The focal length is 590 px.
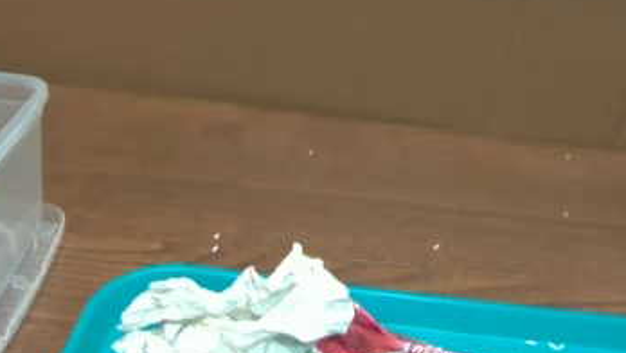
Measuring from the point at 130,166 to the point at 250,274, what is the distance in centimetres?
22.8

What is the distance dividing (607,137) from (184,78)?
45.5 cm

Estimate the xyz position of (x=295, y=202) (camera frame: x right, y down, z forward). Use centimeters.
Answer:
(-1.4, 2.1, 46.4)

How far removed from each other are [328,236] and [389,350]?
0.14 m

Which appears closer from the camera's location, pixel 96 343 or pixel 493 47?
pixel 96 343

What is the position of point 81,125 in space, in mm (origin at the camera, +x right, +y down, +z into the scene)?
(-212, -47, 529)

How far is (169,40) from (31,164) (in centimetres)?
28.5

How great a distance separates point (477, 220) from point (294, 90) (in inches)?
9.45

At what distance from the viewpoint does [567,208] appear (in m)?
0.51

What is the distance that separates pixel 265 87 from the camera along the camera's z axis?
0.61 metres

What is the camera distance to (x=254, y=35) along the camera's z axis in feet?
1.92

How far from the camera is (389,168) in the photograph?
0.53m

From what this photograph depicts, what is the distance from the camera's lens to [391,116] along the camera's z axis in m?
0.62

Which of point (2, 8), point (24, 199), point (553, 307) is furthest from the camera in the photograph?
point (2, 8)

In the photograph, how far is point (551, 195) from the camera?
531mm

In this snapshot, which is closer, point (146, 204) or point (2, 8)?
point (146, 204)

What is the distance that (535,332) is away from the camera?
1.173 feet

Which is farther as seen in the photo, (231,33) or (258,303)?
(231,33)

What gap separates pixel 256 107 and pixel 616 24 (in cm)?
36.5

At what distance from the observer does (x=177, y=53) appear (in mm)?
594

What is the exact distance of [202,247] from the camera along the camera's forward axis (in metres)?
0.40

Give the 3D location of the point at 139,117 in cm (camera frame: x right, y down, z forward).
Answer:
(-16.7, -5.6, 55.6)

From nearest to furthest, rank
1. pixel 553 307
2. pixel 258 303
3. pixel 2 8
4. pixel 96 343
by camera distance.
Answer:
pixel 258 303
pixel 96 343
pixel 553 307
pixel 2 8
